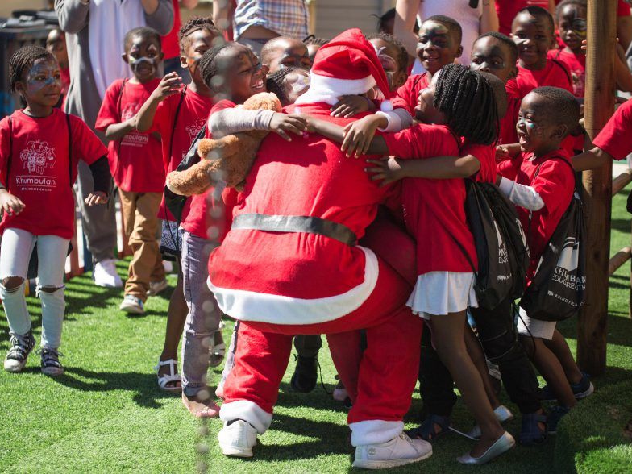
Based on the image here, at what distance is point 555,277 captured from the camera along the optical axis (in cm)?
389

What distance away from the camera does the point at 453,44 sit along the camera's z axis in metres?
5.17

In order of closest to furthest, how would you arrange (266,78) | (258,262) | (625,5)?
(258,262), (266,78), (625,5)

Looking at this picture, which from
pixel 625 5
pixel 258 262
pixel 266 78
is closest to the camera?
pixel 258 262

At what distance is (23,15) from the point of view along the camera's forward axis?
37.3 feet

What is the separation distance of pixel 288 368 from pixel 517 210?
1.58 metres

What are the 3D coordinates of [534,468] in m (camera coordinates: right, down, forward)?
(0.88, 0.94, 3.60)

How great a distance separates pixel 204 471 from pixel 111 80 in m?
4.01

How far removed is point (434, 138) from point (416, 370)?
94cm

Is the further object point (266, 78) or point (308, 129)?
point (266, 78)

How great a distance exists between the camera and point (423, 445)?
3702 mm

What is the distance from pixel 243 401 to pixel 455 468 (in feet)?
2.98

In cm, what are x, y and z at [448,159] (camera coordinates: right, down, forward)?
(51, -30, 344)

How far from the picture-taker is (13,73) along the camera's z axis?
4771 millimetres

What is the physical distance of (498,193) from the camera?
366cm

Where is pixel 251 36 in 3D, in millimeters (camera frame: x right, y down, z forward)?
(-482, -1488, 6591)

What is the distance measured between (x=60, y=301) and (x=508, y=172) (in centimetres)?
247

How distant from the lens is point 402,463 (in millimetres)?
3594

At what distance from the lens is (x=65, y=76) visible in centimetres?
935

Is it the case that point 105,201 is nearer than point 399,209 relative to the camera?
No

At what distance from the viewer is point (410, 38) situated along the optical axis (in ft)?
20.1

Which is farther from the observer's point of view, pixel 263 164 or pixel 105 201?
pixel 105 201

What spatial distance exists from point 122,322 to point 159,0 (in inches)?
105
